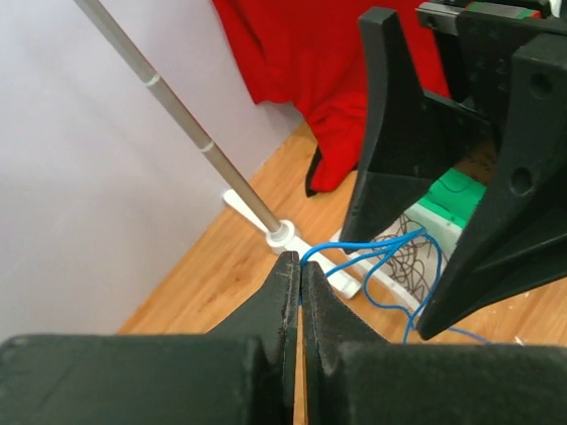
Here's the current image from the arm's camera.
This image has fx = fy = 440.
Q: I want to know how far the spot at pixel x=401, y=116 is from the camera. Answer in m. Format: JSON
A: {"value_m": 0.207}
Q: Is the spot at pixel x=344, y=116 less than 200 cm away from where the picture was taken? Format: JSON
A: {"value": true}
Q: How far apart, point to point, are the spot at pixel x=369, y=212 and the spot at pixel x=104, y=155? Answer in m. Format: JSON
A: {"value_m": 0.590}
